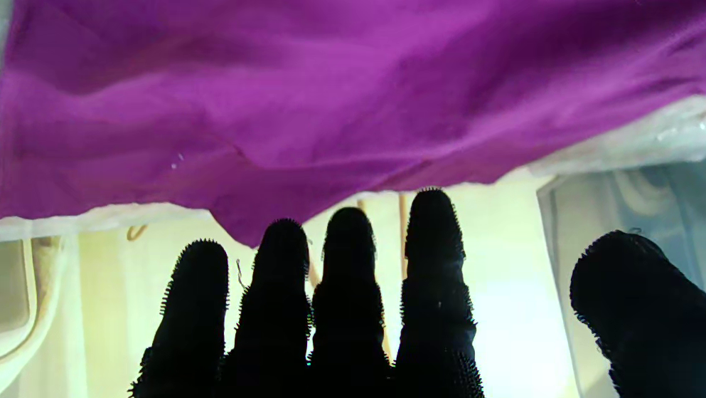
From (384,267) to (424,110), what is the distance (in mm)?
362

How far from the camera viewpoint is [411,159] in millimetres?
220

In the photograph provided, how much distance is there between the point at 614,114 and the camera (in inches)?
12.47

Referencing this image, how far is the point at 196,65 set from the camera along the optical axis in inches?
5.46

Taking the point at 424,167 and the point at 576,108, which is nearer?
the point at 576,108

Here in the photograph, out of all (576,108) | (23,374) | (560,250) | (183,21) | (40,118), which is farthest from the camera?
(560,250)

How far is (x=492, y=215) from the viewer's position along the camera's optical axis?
58.5 centimetres

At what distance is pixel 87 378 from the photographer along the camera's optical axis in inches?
14.27

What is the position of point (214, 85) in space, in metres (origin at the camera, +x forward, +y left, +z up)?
(0.152, 0.055, 0.045)

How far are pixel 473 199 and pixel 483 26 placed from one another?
45.3 centimetres

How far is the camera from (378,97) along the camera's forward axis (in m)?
0.18

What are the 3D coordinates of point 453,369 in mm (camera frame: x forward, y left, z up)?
(84, -22, -36)

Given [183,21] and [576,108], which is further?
[576,108]

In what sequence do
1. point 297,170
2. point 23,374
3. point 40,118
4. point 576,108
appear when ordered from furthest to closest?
point 23,374, point 576,108, point 297,170, point 40,118

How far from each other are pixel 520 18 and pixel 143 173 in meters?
0.20

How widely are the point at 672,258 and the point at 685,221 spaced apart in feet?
0.26

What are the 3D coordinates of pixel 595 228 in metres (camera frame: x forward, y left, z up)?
(0.649, -0.400, -0.049)

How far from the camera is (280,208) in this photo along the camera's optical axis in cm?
28.6

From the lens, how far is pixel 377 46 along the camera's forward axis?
15.1 centimetres

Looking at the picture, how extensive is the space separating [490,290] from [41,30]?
0.57 meters

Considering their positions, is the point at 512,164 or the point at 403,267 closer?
the point at 512,164

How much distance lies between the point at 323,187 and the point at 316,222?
233 mm

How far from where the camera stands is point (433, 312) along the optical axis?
9.3 centimetres
